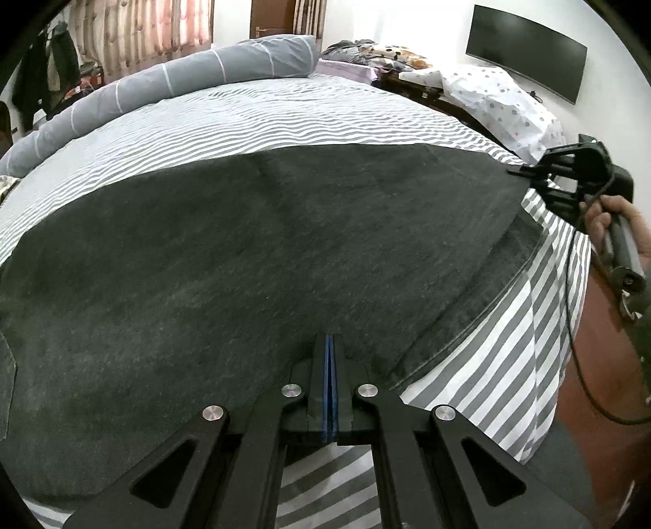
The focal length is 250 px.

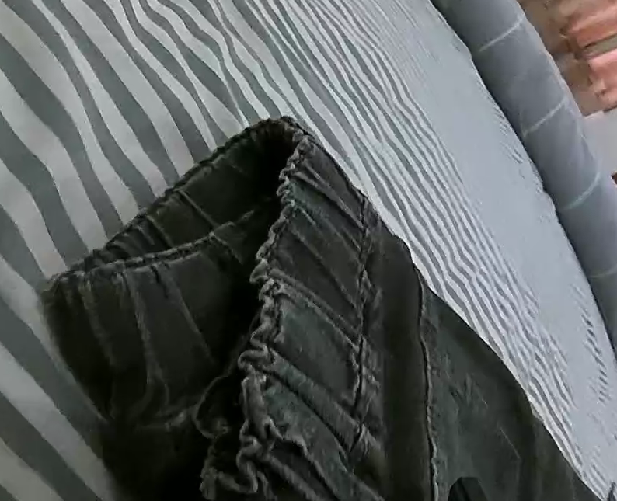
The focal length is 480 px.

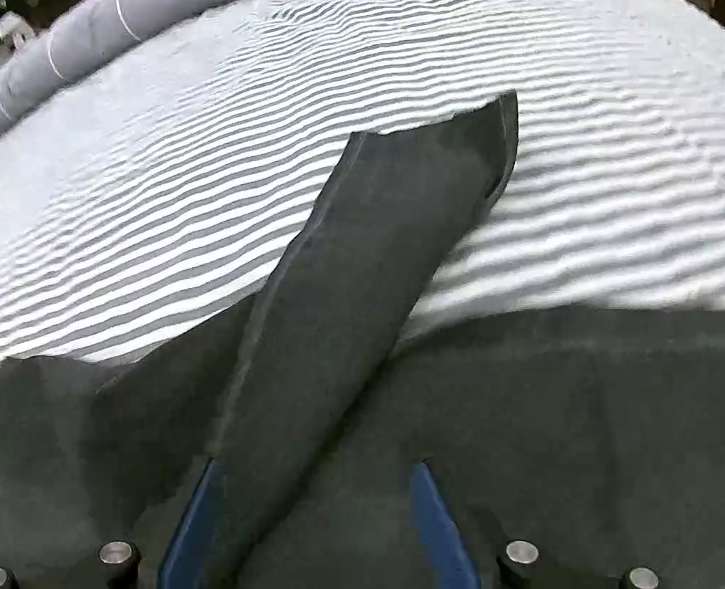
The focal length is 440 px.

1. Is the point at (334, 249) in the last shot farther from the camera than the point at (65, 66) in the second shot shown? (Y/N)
Y.
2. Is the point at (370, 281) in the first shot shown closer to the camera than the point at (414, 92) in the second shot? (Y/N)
Y.
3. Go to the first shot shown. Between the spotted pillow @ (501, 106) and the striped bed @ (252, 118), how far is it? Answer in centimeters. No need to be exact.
140
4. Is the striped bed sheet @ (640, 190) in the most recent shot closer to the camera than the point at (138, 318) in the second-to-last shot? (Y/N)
N.
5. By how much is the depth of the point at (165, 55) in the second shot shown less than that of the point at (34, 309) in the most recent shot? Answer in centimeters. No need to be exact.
13
